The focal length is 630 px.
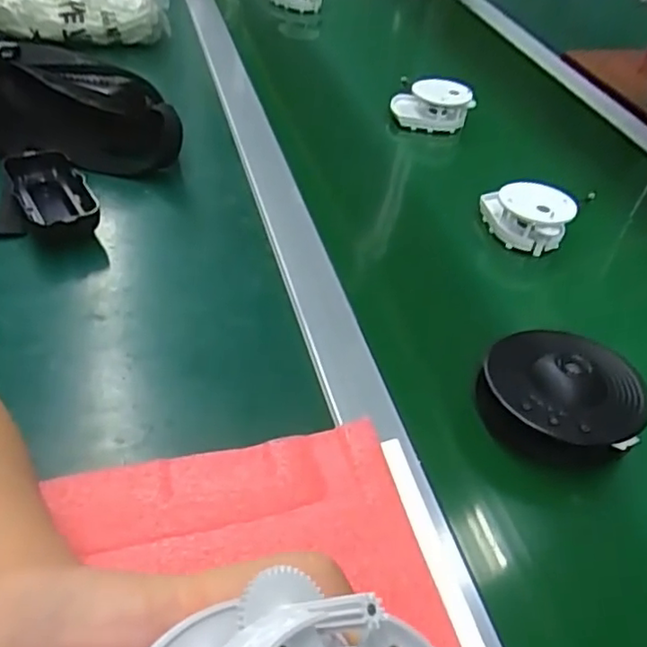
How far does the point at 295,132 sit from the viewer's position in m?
1.27

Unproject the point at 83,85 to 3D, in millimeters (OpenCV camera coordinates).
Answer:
(-222, -215, 603)

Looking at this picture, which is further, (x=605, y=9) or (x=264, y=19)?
(x=605, y=9)

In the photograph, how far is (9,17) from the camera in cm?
78.2

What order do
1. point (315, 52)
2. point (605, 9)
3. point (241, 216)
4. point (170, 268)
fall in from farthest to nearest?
1. point (605, 9)
2. point (315, 52)
3. point (241, 216)
4. point (170, 268)

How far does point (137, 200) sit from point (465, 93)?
1.220 feet

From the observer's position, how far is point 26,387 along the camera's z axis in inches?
14.81

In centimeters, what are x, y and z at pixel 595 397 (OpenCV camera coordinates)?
(15.7, 4.4, 37.0)

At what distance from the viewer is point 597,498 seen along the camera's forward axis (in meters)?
0.94

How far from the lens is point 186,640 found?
106 mm

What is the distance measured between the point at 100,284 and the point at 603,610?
817 millimetres

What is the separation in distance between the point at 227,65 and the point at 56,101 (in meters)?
0.35

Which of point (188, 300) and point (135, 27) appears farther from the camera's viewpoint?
point (135, 27)

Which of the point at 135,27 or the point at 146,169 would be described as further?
the point at 135,27

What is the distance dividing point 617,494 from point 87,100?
85.7 cm

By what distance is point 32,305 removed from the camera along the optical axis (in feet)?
1.43

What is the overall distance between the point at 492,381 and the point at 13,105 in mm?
481

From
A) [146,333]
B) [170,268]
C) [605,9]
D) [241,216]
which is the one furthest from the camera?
[605,9]

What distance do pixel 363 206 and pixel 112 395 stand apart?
103.7 cm

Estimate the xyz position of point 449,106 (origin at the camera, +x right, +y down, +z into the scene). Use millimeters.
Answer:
(132, -228, 713)

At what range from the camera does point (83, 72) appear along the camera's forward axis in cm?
61.0

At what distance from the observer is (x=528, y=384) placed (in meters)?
0.38

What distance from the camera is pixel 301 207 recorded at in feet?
1.85
